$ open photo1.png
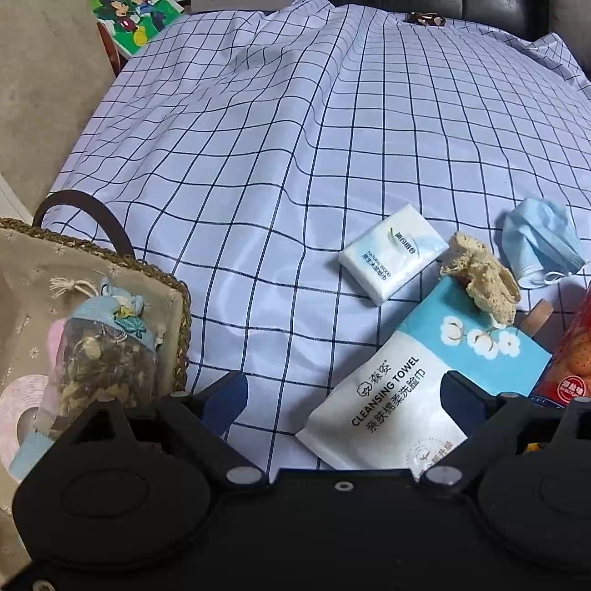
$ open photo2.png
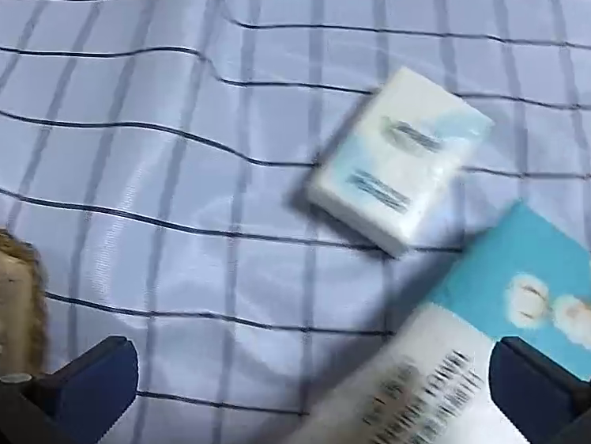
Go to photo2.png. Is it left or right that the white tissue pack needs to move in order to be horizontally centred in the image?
left

